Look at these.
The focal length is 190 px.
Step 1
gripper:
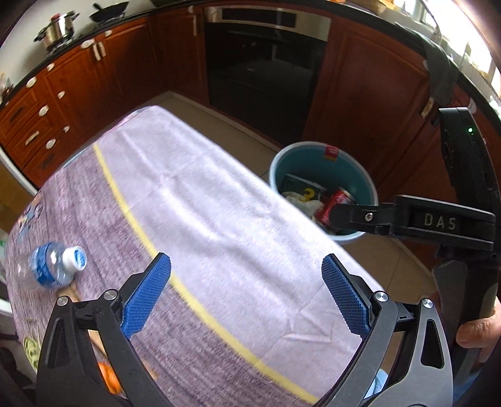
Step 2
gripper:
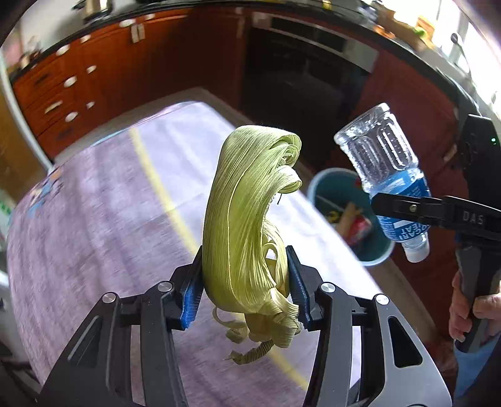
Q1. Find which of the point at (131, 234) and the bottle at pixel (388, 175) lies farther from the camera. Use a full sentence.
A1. In this photo, of the point at (131, 234) and the bottle at pixel (388, 175), the more distant one is the point at (131, 234).

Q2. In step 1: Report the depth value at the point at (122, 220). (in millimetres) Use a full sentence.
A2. The depth of the point at (122, 220) is 230 mm.

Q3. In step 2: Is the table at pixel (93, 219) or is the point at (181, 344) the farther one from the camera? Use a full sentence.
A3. As for the table at pixel (93, 219) and the point at (181, 344), the farther away is the table at pixel (93, 219).

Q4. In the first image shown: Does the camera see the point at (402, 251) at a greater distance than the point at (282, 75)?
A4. yes

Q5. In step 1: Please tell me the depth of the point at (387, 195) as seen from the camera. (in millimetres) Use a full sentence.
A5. From the lens, the point at (387, 195) is about 587 mm away.

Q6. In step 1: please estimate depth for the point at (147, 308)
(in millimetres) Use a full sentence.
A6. Measured from the camera, the point at (147, 308) is 75 mm away.

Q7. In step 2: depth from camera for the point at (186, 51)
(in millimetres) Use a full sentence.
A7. The camera is separated from the point at (186, 51) by 937 mm.

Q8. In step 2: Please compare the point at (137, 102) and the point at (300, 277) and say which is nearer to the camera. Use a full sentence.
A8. The point at (137, 102) and the point at (300, 277) differ in depth, and the closer of them is the point at (300, 277).

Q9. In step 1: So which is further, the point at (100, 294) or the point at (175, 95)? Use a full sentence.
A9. Of the point at (100, 294) and the point at (175, 95), the one farther from the camera is the point at (175, 95).

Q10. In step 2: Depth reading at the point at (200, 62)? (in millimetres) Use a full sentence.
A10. From the lens, the point at (200, 62) is about 1055 mm away.

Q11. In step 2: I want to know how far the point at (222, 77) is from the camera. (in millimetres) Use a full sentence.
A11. By my estimate, the point at (222, 77) is 998 mm from the camera.

